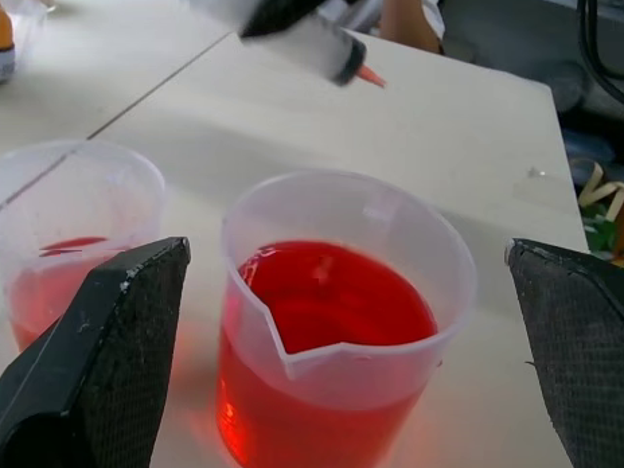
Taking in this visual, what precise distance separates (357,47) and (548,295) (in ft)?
0.913

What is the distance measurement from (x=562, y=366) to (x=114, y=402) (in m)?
0.064

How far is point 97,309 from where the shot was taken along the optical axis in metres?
0.068

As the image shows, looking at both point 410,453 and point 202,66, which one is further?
point 202,66

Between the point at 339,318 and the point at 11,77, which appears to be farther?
the point at 11,77

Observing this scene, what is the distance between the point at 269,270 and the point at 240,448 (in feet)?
0.240

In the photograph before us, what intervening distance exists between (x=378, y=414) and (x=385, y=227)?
8.0 cm

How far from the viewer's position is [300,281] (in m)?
0.239

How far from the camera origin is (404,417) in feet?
0.704

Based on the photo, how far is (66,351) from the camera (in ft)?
0.205

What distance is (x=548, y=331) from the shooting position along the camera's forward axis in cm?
8.5

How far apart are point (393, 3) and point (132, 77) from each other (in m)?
0.546

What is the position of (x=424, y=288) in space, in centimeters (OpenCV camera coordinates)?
(4.7, 2.3, 22.6)

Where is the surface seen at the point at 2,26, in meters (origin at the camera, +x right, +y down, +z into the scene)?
(-0.242, -0.162, 0.398)

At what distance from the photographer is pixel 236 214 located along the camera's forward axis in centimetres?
20.1

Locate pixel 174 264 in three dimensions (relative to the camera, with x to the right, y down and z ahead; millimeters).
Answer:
(-24, 5, 91)

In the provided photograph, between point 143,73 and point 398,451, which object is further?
point 143,73

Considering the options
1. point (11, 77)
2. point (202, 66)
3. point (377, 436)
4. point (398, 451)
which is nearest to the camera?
point (377, 436)

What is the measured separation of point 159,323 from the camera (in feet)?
0.274

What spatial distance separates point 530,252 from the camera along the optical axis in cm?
9.4

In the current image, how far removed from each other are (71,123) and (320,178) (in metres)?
0.268

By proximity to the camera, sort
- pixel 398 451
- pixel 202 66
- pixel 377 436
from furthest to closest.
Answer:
pixel 202 66
pixel 398 451
pixel 377 436

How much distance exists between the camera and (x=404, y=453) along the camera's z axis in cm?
24.9
